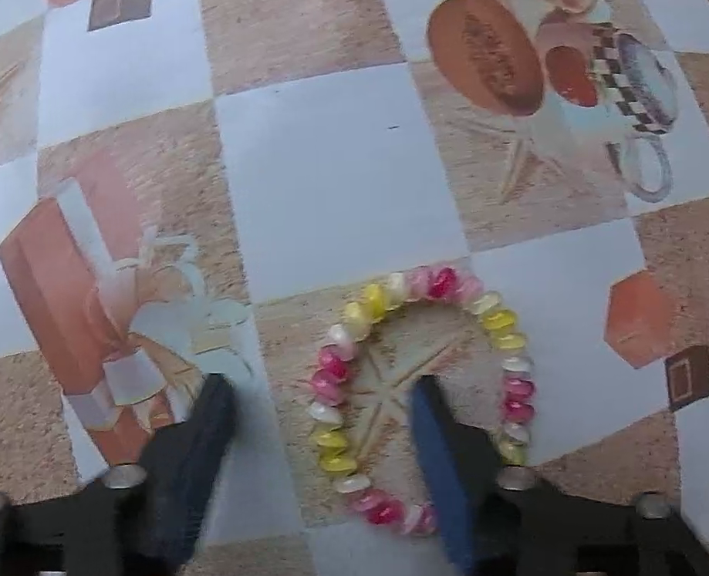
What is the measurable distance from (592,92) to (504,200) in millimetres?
63

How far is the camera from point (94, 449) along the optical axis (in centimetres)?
12.1

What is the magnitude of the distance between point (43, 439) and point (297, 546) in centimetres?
8.4

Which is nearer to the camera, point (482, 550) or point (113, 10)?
point (482, 550)

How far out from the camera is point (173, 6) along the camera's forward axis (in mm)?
143

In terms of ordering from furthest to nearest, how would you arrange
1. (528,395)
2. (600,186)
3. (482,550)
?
(600,186), (528,395), (482,550)

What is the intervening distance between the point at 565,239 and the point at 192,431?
4.78 inches

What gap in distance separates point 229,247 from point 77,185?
0.056 metres

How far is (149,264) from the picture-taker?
0.130 meters

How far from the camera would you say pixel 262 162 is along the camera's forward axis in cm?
13.7

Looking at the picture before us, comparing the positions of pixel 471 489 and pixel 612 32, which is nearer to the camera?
pixel 471 489

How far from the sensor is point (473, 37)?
0.491 feet

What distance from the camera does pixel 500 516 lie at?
0.075 metres

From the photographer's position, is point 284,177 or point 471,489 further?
point 284,177

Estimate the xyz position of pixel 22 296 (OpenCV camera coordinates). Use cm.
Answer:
(-10.5, 0.4, 12.4)

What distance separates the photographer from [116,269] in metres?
0.129

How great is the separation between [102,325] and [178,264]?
0.030 m

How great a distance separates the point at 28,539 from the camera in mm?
60

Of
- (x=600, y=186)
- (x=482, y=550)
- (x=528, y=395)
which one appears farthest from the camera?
(x=600, y=186)

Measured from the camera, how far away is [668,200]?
0.485 ft

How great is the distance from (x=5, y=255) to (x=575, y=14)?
9.14 inches

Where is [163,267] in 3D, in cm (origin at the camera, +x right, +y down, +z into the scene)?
(-5.5, -0.6, 13.0)

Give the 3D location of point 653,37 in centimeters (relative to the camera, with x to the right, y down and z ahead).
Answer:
(13.5, -10.8, 15.9)
